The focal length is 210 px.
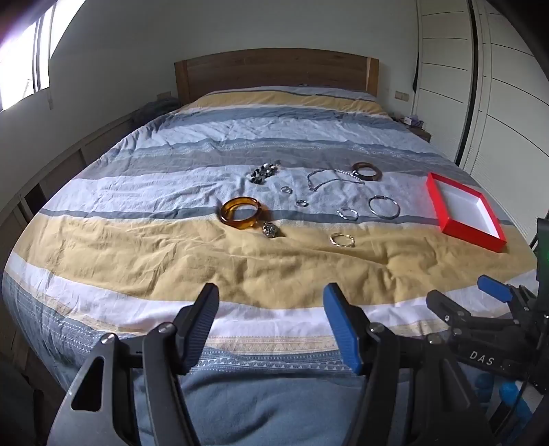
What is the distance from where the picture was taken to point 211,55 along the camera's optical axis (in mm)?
1319

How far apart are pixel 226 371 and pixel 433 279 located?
310mm

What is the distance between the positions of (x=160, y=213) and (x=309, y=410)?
1.327 ft

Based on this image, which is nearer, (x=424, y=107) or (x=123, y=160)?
(x=123, y=160)

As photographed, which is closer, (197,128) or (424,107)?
(197,128)

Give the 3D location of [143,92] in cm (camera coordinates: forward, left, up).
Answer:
(148.5, 128.7, 139.0)

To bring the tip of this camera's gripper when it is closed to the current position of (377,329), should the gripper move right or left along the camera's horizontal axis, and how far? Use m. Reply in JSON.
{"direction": "right", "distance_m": 0.043}

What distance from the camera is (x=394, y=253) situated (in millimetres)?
297

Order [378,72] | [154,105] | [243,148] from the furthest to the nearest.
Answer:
[154,105] > [378,72] > [243,148]

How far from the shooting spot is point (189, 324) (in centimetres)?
7.7

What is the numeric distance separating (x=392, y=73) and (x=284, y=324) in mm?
2296

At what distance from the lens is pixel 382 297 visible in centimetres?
24.5

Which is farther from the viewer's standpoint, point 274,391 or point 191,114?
point 191,114

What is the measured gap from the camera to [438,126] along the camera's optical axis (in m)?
1.247

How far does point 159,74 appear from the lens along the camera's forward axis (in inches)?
55.14

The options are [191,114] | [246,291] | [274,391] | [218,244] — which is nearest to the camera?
[274,391]

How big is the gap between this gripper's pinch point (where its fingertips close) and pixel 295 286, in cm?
13.4

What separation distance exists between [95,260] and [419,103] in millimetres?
2525

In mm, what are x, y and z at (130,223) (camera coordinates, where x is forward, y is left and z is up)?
(357, 286, 14)

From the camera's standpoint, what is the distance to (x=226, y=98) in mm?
1278

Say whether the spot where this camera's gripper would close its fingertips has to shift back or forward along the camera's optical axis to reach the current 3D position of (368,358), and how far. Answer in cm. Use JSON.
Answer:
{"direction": "back", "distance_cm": 6.9}

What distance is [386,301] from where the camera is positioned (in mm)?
241

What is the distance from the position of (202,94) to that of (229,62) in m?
0.389

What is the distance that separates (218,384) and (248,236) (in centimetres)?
21.6

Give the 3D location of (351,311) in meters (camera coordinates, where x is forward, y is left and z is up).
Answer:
(0.087, -0.037, -0.037)

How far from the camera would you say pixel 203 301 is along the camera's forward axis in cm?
9.6

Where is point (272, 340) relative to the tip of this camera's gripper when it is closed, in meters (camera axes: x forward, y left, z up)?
(0.066, -0.001, -0.078)
